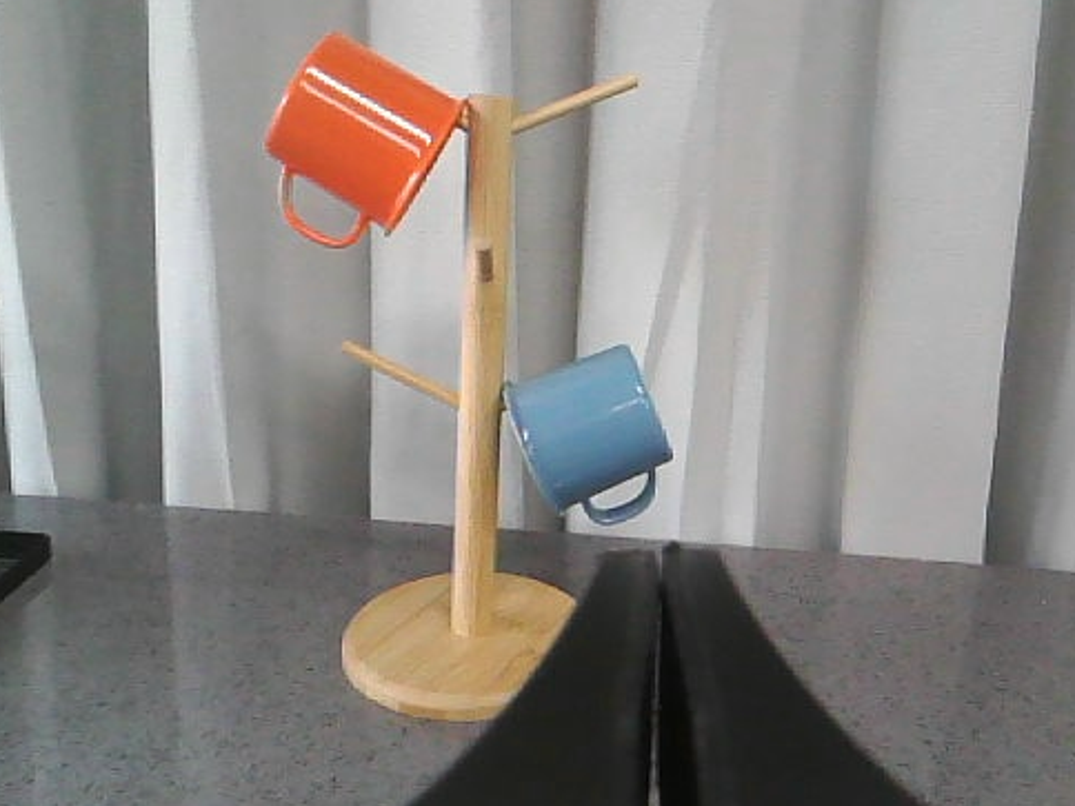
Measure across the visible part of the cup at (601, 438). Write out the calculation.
Real size ≈ 6.8 cm
Endpoints: (529, 466), (658, 417)
Size in pixels = √((658 − 529)² + (466 − 417)²) = 138 px
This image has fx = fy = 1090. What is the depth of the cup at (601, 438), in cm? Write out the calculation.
Distance from the camera = focal length × real size ÷ size in pixels = 1090 × 6.8 ÷ 138 = 53.7 cm
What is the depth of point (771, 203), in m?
0.673
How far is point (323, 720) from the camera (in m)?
0.520
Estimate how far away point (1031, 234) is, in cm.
69.0
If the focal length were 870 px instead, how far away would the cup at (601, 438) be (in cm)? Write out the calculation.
Distance from the camera = focal length × real size ÷ size in pixels = 870 × 6.8 ÷ 138 = 42.9 cm
